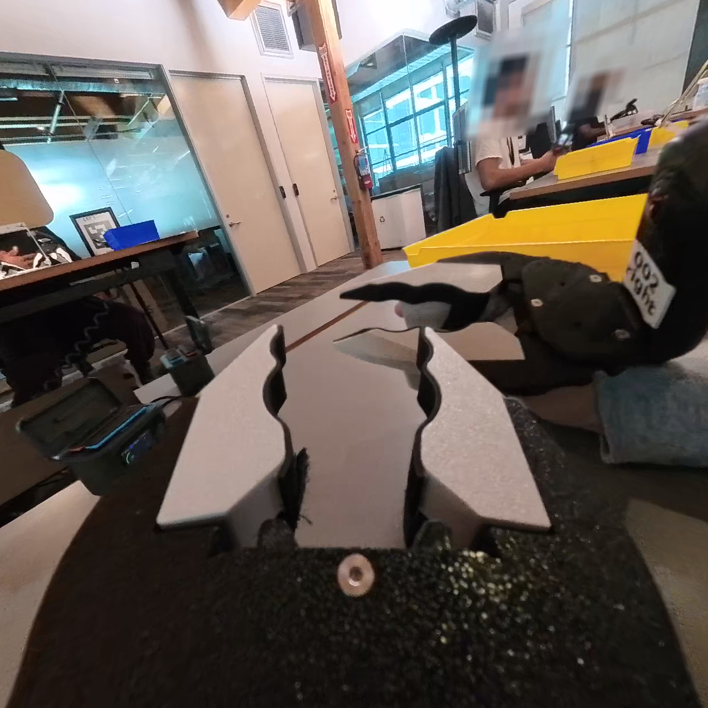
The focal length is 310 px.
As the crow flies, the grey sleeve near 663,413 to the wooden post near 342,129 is 3.96 m.
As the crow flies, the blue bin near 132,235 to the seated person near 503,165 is 2.13 m.
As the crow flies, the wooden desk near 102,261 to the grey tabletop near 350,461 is 1.50 m.
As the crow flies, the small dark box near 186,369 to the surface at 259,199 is 4.38 m.
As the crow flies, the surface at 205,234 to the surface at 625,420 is 4.31 m.
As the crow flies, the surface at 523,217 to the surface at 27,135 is 4.01 m.
